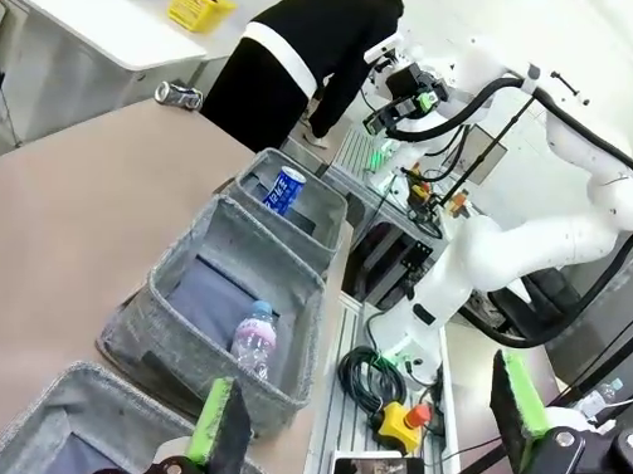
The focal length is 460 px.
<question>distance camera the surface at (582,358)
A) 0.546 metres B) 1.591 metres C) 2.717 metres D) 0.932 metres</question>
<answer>C</answer>
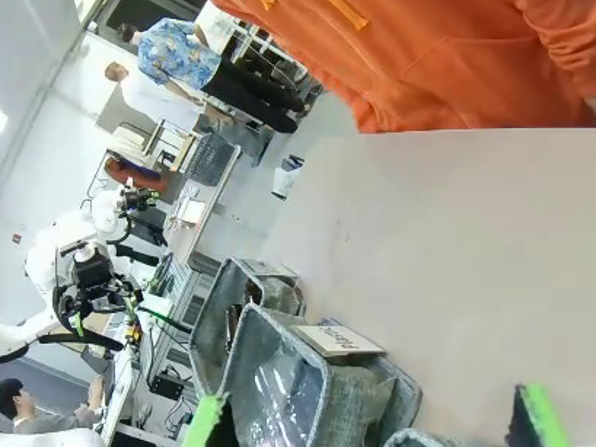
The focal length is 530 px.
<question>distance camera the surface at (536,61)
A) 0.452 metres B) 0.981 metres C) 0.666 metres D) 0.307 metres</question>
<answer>C</answer>
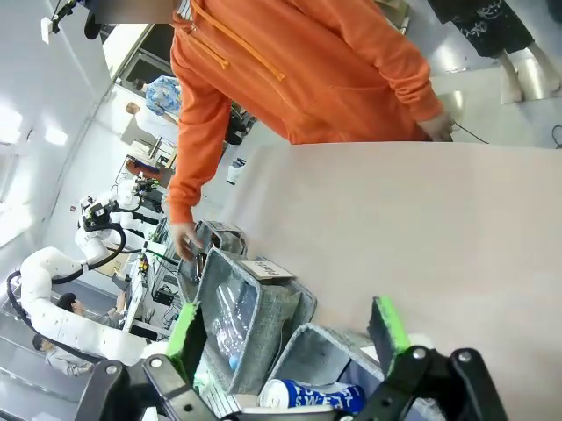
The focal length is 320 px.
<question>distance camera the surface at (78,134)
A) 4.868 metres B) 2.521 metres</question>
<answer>A</answer>
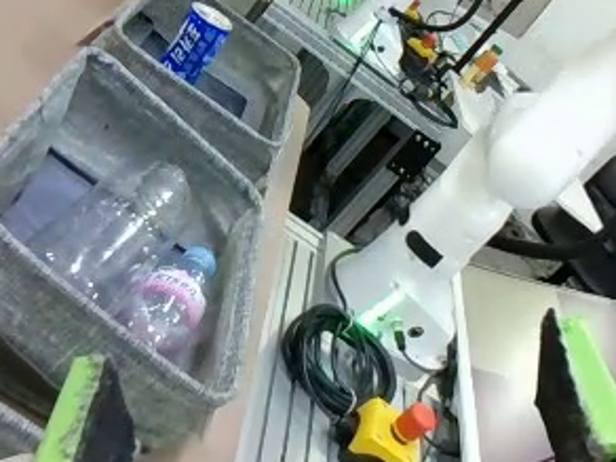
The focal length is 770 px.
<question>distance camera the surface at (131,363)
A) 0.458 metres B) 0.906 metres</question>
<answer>A</answer>
